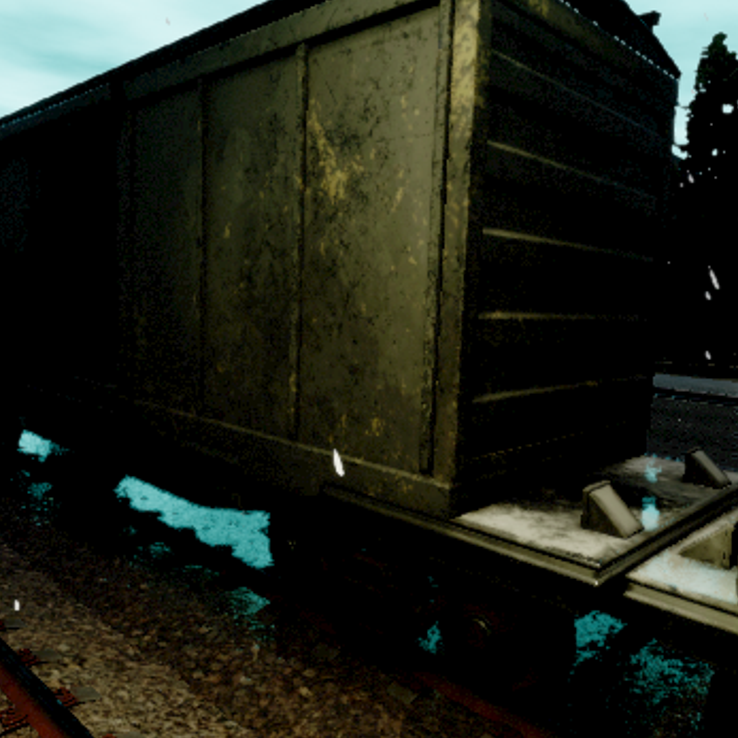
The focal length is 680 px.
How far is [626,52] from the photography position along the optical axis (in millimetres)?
5228

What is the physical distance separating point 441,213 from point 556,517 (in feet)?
6.73

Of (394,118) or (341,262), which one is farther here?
(341,262)

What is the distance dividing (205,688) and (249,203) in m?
3.73

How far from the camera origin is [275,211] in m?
5.31

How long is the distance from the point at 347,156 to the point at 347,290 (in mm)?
922

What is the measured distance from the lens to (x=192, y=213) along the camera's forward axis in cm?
615

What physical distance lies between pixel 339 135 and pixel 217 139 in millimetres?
1530

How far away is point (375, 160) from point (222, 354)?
2.29 meters

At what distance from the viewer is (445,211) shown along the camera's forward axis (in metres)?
4.14

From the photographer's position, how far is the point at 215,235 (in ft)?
19.4

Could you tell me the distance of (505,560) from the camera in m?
4.17

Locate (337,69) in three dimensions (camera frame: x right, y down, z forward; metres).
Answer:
(-0.22, -2.10, 4.75)

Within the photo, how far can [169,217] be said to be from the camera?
254 inches

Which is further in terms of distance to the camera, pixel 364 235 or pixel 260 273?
pixel 260 273

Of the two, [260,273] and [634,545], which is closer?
[634,545]

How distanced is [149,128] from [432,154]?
3658 mm

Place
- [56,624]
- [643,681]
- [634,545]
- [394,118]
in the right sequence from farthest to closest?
[56,624], [643,681], [394,118], [634,545]

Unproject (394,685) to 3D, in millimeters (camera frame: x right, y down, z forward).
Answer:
(189, 2283, 4919)

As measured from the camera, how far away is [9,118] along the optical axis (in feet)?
33.4

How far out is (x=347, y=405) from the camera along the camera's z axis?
4.84 metres

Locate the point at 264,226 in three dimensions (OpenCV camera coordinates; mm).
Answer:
(-821, -1138, 5415)

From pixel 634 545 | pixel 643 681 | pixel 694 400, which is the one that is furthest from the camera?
pixel 694 400
